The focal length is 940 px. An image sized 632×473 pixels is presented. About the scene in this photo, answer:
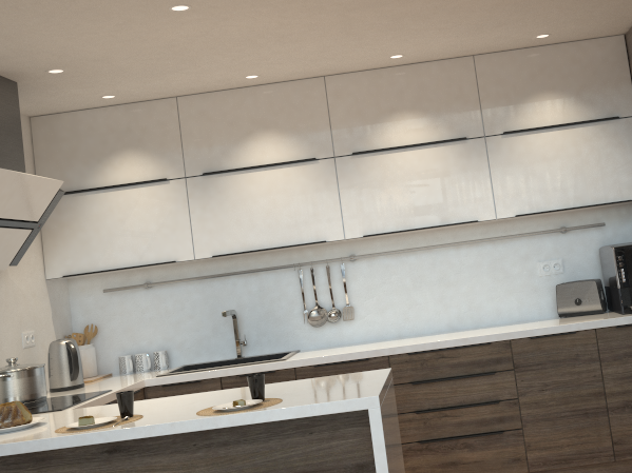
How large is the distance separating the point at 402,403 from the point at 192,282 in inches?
60.6

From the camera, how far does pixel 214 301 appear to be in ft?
18.7

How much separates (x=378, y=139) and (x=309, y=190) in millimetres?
483

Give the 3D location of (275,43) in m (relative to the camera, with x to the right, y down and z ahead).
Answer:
(-0.19, -0.93, 4.48)

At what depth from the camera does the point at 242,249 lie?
17.6 feet

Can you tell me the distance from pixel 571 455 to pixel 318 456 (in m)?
1.97

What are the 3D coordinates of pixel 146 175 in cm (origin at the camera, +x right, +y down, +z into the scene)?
(-97, -35, 545)

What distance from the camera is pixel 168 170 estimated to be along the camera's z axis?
17.8 feet

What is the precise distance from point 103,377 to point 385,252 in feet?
5.84

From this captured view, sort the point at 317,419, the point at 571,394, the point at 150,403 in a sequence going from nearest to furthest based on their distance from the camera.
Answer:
the point at 317,419 < the point at 150,403 < the point at 571,394

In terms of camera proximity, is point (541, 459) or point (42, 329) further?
point (42, 329)

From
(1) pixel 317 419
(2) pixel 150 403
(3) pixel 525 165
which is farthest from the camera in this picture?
(3) pixel 525 165

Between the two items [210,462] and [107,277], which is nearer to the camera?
[210,462]

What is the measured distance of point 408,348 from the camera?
495 cm

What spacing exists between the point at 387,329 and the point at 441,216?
794 mm

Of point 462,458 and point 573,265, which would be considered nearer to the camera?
point 462,458

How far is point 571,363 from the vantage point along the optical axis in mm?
4845

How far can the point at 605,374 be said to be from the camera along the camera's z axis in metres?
4.82

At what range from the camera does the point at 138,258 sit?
5443mm

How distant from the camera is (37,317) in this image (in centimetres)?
536

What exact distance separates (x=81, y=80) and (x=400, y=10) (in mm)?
1708

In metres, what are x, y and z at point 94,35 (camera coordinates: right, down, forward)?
(-0.93, -0.85, 4.00)

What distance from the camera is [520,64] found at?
5.18m
